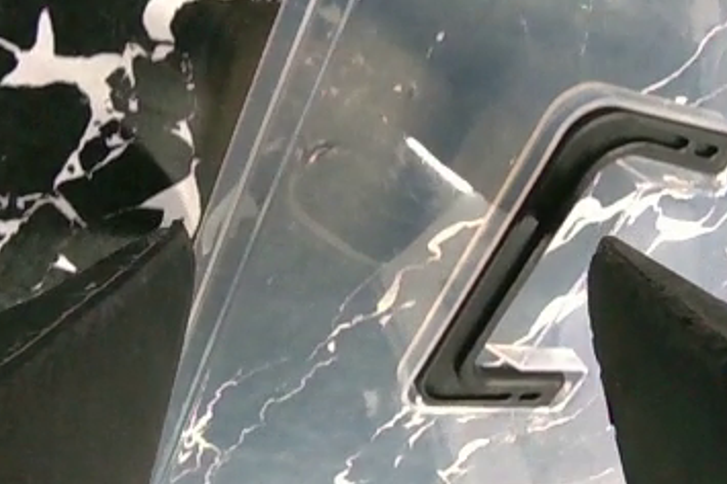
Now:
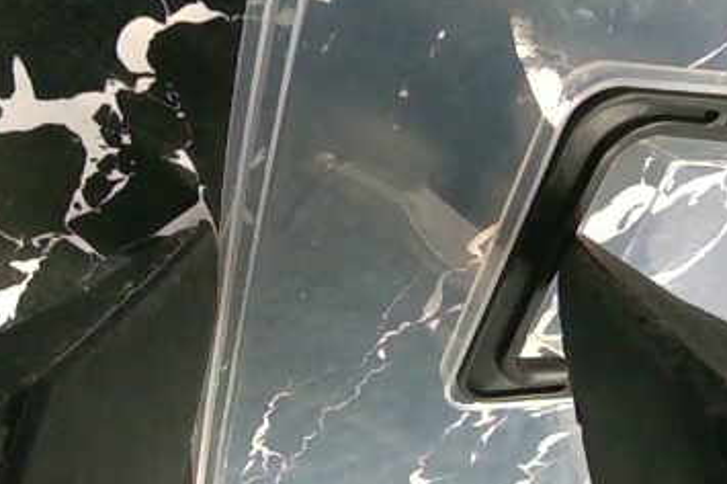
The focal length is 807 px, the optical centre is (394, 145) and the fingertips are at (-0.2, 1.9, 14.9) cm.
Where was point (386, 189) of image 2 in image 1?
[370, 179]
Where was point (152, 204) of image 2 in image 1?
[144, 174]
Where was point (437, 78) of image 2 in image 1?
[429, 78]
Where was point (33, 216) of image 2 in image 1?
[24, 175]
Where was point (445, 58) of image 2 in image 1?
[440, 59]
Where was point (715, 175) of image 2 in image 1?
[652, 196]
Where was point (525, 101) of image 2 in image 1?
[503, 109]
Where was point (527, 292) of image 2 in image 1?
[499, 294]
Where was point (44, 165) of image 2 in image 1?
[47, 123]
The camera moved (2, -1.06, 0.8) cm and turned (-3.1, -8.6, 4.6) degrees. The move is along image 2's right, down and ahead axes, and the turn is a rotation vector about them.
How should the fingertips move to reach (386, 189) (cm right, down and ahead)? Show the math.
In image 1: (370, 179)
Lens distortion: small
Corrected for the turn = (370, 179) rotated by (3.1, 8.6, -4.6) degrees = (493, 132)
Disparity in x = 493 − 386 = 107 px
Pixels from centre = 493 − 394 = 99 px
Depth = (focal length × move right − pixels from centre × move ahead) / disparity = (807 × 2 − 99 × 0.8) / 107 = (1614 − 79.2) / 107 = 1534.8 / 107 = 14.3 cm
Right of the camera = (x − centre x) × depth / focal length = (386 − 394) × 14.3 / 807 = -0.1 cm
Down from the camera = (y − centre y) × depth / focal length = (189 − 145) × 14.3 / 807 = 0.8 cm
Offset = (right, down, depth) − fingertips = (-0.1, 0.8, 14.3) − (-0.2, 1.9, 14.9) = (0.1, -1.1, -0.6) cm
Would the fingertips close on that exact spot? maybe
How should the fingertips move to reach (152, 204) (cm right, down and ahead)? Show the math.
In image 1: (144, 174)
Lens distortion: small
Corrected for the turn = (144, 174) rotated by (3.1, 8.6, -4.6) degrees = (273, 145)
Disparity in x = 273 − 152 = 121 px
Pixels from centre = 273 − 394 = -121 px
Depth = (focal length × move right − pixels from centre × move ahead) / disparity = (807 × 2 − (-121) × 0.8) / 121 = (1614 − (-96.8)) / 121 = 1710.8 / 121 = 14.1 cm
Right of the camera = (x − centre x) × depth / focal length = (152 − 394) × 14.1 / 807 = -4.2 cm
Down from the camera = (y − centre y) × depth / focal length = (204 − 145) × 14.1 / 807 = 1.0 cm
Offset = (right, down, depth) − fingertips = (-4.2, 1.0, 14.1) − (-0.2, 1.9, 14.9) = (-4.0, -0.9, -0.8) cm
Would the fingertips close on that exact spot? maybe
